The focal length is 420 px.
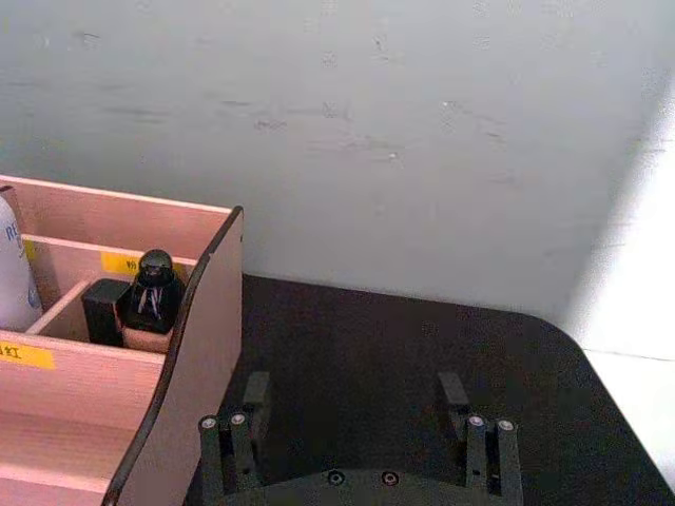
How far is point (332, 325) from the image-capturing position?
0.407 metres

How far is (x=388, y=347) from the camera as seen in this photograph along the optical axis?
390mm

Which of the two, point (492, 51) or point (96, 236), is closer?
point (96, 236)

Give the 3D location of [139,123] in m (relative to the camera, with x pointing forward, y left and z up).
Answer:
(0.390, 0.184, 0.123)

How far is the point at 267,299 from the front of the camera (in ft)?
1.400

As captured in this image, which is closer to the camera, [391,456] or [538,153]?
[391,456]

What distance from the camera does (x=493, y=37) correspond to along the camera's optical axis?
0.334 m

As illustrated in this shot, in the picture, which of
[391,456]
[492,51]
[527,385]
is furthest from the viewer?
[527,385]

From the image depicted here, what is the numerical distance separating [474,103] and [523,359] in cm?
24.5

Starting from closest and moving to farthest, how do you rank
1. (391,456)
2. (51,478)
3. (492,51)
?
1. (51,478)
2. (391,456)
3. (492,51)

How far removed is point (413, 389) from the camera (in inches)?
13.81

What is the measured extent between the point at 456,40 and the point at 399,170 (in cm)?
11.8

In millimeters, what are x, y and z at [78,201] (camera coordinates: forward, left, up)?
(293, 182, 37)

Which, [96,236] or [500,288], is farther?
[500,288]

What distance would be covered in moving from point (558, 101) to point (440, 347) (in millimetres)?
243

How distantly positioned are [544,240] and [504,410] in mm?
179

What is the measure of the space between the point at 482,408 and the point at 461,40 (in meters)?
0.304

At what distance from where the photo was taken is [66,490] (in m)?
0.166

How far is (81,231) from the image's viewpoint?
0.305 meters

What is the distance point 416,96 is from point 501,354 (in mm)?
255

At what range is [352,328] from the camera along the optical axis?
40.6 centimetres

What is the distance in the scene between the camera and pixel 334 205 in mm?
419

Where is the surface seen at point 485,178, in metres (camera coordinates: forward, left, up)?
(0.394, -0.144, 0.071)
